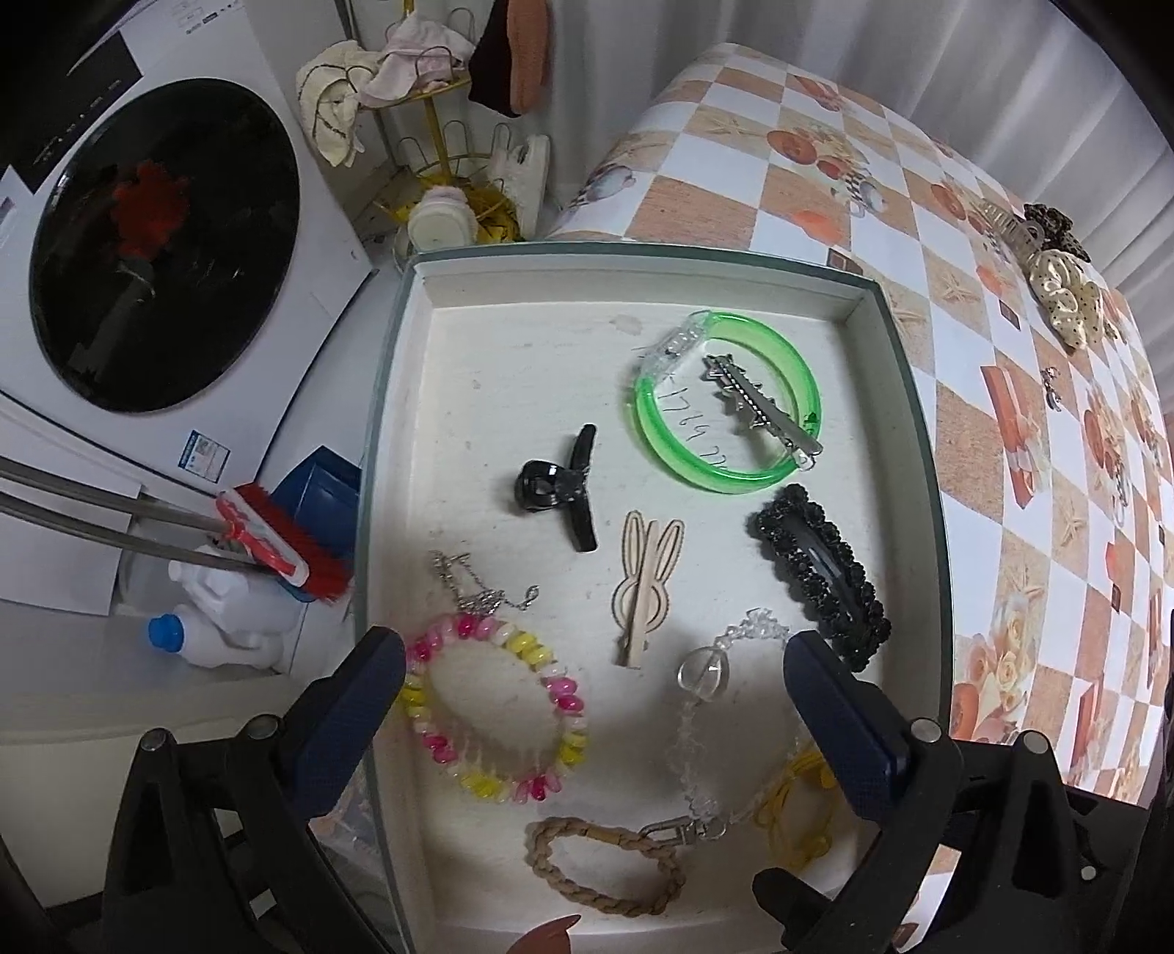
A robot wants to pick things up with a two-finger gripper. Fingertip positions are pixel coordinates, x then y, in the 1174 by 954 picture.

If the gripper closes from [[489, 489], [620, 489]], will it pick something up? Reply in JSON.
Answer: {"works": true}

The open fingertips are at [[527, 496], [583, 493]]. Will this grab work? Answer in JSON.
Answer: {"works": false, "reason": "too_narrow"}

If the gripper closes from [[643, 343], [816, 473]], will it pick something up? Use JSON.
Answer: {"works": true}

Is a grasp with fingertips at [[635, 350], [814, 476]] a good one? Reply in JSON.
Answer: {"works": true}

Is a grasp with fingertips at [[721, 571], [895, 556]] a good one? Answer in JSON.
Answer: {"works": false, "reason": "blocked"}

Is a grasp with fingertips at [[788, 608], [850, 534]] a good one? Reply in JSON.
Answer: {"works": true}

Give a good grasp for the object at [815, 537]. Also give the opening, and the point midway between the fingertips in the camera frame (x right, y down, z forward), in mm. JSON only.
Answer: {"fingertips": [[777, 613], [863, 536]], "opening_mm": 54, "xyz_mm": [93, 29, 163]}

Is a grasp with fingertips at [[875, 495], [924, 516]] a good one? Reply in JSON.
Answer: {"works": true}

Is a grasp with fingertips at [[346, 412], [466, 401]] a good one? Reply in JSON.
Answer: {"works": true}

